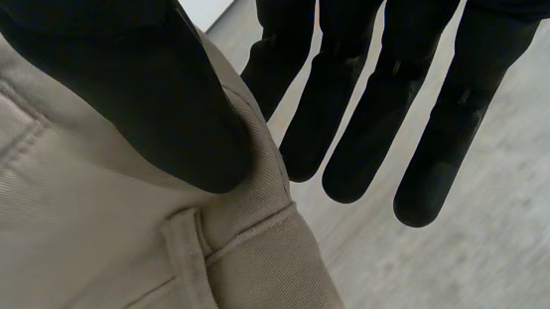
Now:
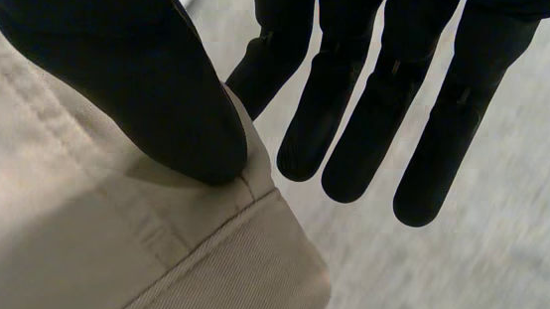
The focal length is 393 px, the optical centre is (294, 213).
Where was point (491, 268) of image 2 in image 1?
[549, 262]
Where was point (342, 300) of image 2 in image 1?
[393, 269]
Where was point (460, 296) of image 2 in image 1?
[511, 284]
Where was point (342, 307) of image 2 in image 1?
[392, 276]
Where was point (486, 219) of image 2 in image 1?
out of view
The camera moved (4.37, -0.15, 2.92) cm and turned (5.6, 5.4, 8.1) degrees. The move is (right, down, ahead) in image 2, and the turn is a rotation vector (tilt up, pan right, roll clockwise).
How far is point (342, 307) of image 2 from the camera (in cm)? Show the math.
In image 1: (392, 276)
Lens distortion: small
Without the rotation = (392, 276) rotated by (-5.6, -5.4, -8.1) degrees = (366, 302)
Parallax in x = 366 - 342 = 24 px
Pixels from centre = 366 - 294 = 72 px
Depth = (focal length * move right - pixels from centre * move ahead) / parallax = (393 * 4.37 - 72 * 2.92) / 24 = (1717.41 - 210.24) / 24 = 1507.17 / 24 = 62.8 cm
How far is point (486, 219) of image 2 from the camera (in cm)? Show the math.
In image 1: out of view, so can't triangulate
Depth ~ 59.1 cm
